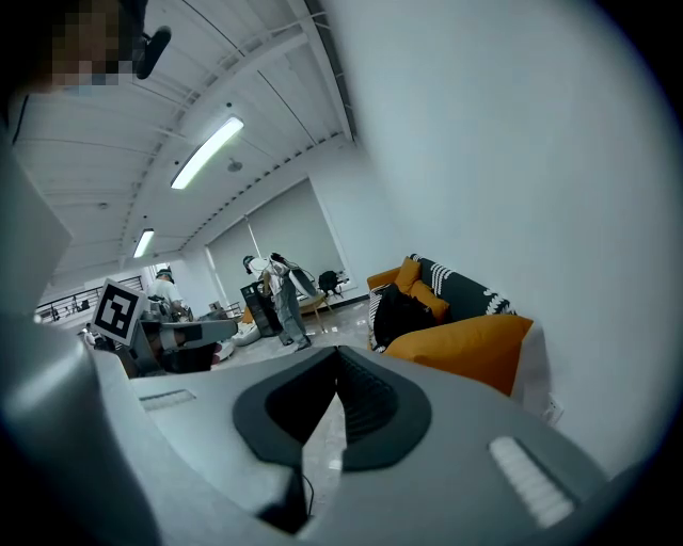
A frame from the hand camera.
Tell me the distance between the camera and the surface at column 456, row 308. Report lengths in metres.
Answer:
Roughly 0.79 m.
Roughly how far is the surface at column 456, row 308 from the surface at column 406, row 252 in the actual scene (metres)?
Answer:
Roughly 1.63 m.
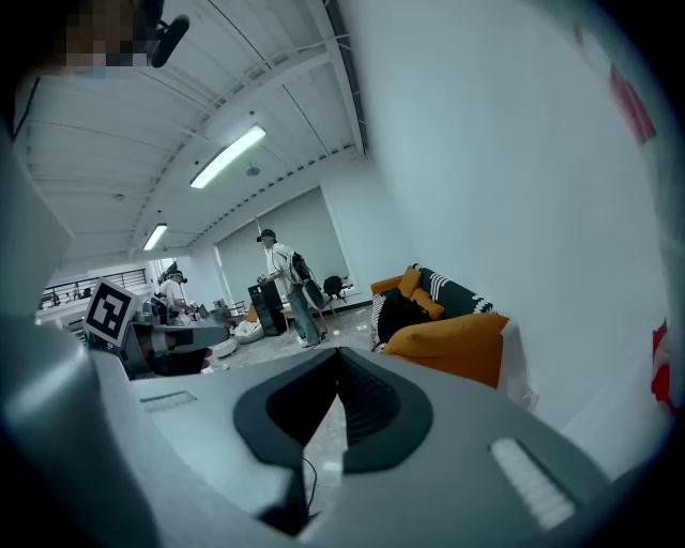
Tell me the distance between the camera and the surface at column 428, row 361. Report lengths in metres.
Answer:
Roughly 0.47 m.
Roughly how far is the surface at column 428, row 361 from the surface at column 244, row 311 in the actual scene (metres)?
Answer:
Roughly 4.78 m.
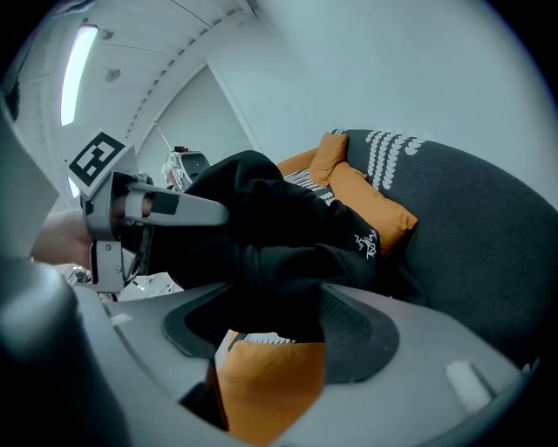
Tell me the distance between the camera and the surface at column 268, row 104. Report lengths in metres.
Answer:
Roughly 1.49 m.
Roughly how far is the surface at column 230, row 136 from the surface at column 288, row 150 in the actual scene (metres)?
Answer:
Roughly 1.05 m.
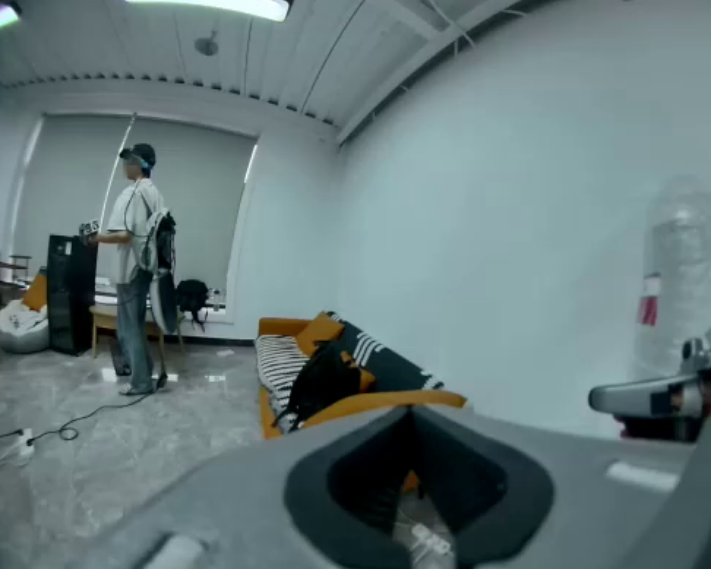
Tell me the distance between the camera and the surface at column 223, row 353. Report lengths in metres.
Answer:
Roughly 2.35 m.
Roughly how far is the surface at column 223, row 186 from the surface at column 493, row 404 in the actual scene (metres)?
Answer:
Roughly 3.27 m.
